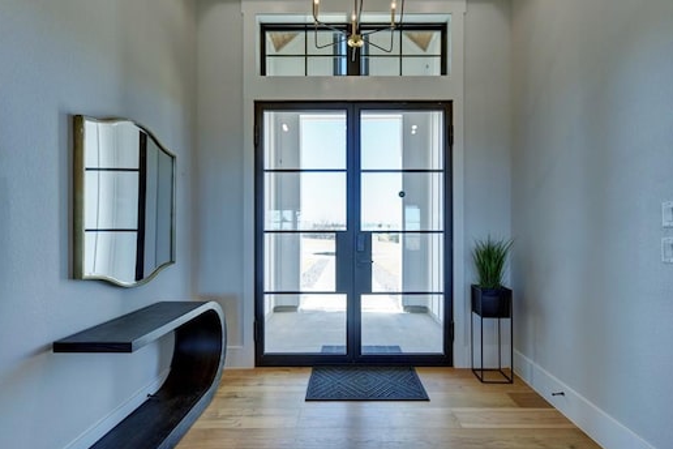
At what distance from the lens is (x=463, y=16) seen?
3783 mm

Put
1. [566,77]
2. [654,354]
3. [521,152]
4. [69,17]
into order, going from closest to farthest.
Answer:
[654,354] < [69,17] < [566,77] < [521,152]

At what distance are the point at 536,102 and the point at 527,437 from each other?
2.44 meters

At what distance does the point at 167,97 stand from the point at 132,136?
2.51 ft

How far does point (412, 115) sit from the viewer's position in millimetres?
3861

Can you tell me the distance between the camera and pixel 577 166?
260 centimetres

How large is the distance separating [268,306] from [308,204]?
1.02 meters

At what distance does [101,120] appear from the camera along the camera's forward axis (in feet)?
7.83

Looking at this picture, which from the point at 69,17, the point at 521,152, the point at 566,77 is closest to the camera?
the point at 69,17

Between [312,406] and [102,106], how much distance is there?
233cm

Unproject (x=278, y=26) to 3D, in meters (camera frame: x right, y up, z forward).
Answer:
(-0.54, 1.87, 4.05)

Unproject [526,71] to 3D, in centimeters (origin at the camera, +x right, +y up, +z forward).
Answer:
(160, 129, 342)

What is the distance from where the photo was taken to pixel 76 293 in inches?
87.3

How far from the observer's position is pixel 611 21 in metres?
2.29

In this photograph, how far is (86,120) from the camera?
2.26m

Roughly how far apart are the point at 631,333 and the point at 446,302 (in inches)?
70.9

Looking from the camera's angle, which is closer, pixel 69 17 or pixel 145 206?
pixel 69 17

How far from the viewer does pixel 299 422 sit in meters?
2.71

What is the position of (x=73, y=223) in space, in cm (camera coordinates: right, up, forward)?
(-132, 0, 220)

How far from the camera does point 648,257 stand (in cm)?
194

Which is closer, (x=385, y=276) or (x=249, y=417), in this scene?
(x=249, y=417)

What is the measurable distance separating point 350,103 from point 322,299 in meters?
1.83

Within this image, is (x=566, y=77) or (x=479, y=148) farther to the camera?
(x=479, y=148)
